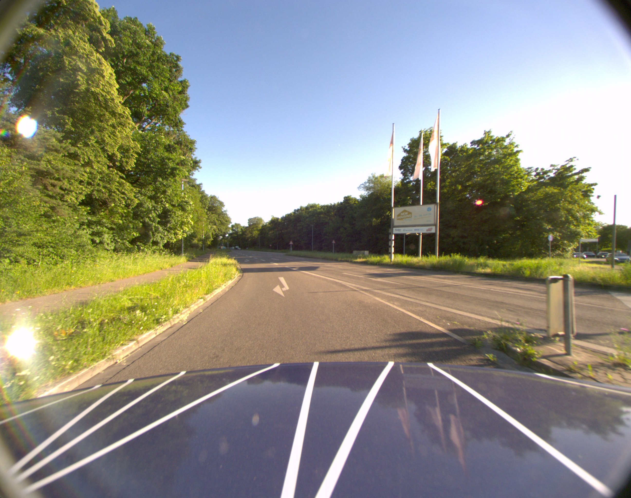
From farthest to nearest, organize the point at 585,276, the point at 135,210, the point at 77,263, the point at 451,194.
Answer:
1. the point at 451,194
2. the point at 135,210
3. the point at 77,263
4. the point at 585,276

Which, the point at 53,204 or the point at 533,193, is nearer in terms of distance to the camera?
the point at 53,204

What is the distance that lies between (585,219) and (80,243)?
147 feet

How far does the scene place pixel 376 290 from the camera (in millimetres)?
8488

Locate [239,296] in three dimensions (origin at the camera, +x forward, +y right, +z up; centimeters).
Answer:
(808, -283, -162)

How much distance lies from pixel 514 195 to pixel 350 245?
29.2m

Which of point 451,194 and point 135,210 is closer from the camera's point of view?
point 135,210

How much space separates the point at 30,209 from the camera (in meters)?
8.38

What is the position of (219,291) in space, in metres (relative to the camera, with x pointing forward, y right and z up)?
(8.28, -3.62, -1.51)

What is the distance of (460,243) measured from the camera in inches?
1179

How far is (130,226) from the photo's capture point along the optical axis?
14.6 meters

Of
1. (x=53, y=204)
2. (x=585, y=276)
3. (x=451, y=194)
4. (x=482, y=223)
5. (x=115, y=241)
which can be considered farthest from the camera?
(x=451, y=194)

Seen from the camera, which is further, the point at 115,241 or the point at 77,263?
the point at 115,241

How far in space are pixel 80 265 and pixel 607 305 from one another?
1887 centimetres

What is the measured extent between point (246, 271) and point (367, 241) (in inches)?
1333

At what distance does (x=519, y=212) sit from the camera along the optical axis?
88.5ft

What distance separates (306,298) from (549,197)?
33.5 m

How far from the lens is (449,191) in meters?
36.5

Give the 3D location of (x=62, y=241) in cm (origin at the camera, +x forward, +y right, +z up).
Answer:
(911, -1044, 39)

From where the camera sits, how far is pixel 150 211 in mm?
16004

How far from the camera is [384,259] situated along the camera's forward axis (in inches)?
727

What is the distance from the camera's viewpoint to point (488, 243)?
94.3 ft

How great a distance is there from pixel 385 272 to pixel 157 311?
1209cm
